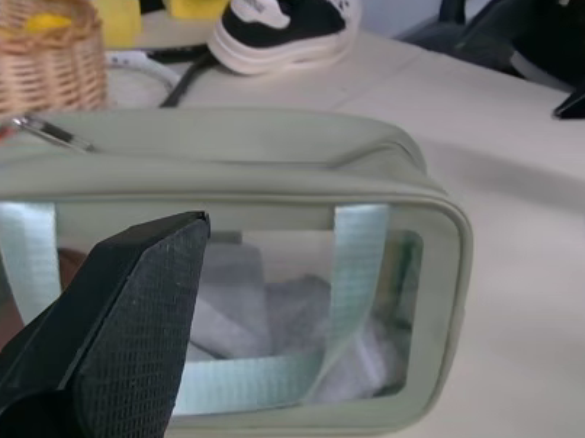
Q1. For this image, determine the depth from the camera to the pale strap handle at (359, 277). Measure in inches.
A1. Around 10.2in.

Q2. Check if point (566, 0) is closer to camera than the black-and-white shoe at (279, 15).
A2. Yes.

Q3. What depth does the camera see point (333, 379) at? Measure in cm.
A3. Around 30.5cm.

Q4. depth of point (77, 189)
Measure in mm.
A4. Around 242mm.

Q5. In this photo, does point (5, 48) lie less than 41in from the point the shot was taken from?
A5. Yes.

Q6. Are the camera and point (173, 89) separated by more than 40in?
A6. No.

